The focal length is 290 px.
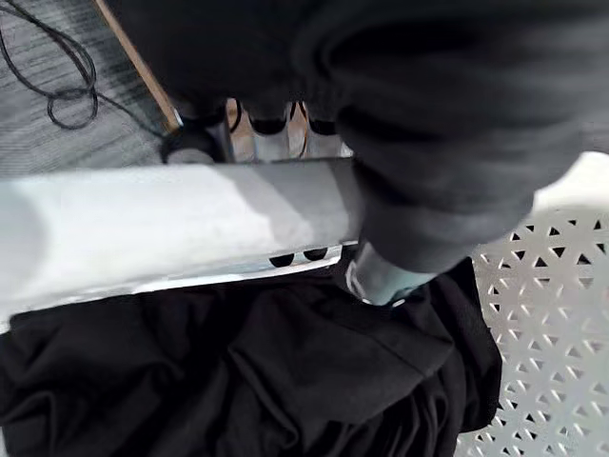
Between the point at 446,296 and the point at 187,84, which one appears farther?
the point at 446,296

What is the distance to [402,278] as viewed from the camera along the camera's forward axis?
0.08 meters

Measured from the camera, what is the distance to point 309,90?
2.42 inches

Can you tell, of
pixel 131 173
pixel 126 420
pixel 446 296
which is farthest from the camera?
pixel 446 296

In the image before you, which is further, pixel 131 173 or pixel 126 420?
pixel 126 420

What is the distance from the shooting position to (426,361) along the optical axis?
144 millimetres

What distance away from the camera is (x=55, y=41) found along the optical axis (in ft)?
1.79

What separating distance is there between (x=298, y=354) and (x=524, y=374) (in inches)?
6.91

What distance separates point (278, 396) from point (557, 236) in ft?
0.63

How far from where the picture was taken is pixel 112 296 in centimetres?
14.2

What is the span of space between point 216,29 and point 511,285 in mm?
230

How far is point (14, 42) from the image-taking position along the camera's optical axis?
1.659ft

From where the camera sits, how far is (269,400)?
138 millimetres

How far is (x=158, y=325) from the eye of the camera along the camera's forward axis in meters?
0.14

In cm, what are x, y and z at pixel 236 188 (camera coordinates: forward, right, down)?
(6.5, -1.7, -1.1)

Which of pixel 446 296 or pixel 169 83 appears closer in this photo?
pixel 169 83

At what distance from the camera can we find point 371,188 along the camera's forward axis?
64mm

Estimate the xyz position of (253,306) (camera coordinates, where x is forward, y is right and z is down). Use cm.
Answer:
(15.3, -3.1, 3.6)

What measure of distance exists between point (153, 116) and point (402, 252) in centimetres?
78.3

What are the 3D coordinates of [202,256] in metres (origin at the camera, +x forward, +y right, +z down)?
(0.066, -0.025, 0.004)

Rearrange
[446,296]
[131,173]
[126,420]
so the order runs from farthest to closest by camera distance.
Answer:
[446,296]
[126,420]
[131,173]

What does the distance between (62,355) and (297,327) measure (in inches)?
4.18
